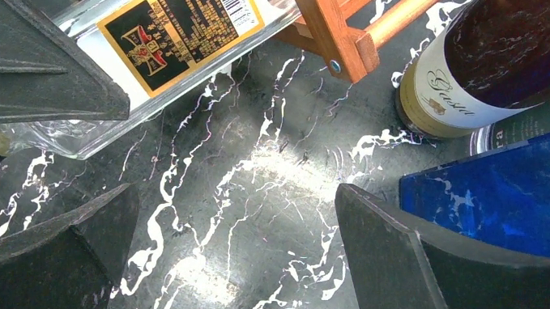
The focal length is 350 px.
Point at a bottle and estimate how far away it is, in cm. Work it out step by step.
Pixel: (499, 61)
Edges: (469, 6), (547, 97)
Span in pixels = √((547 − 469)² + (97 − 6)²) = 120 px
Real span ≈ 6.8 cm
Distance from the camera = focal length × real span / span in pixels = 350 × 6.8 / 120 = 19.8 cm
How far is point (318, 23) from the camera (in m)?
0.159
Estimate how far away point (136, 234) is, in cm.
32.1
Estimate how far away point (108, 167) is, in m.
0.336
